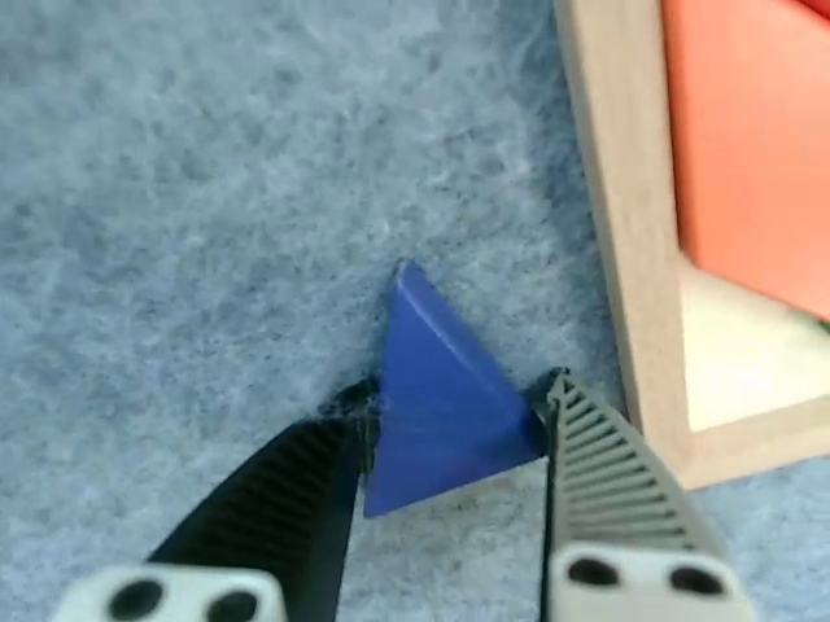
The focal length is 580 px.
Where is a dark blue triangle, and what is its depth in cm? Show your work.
Pixel: (459, 426)
Edges: (380, 388), (528, 407)
Span in pixels = √((528 − 380)² + (407 − 388)²) = 149 px
Physical span ≈ 2.9 cm
Distance = focal length × physical span / span in pixels = 580 × 2.9 / 149 = 11.3 cm
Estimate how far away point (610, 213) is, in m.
0.087
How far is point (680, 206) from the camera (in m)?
0.088
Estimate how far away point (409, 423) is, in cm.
11.3
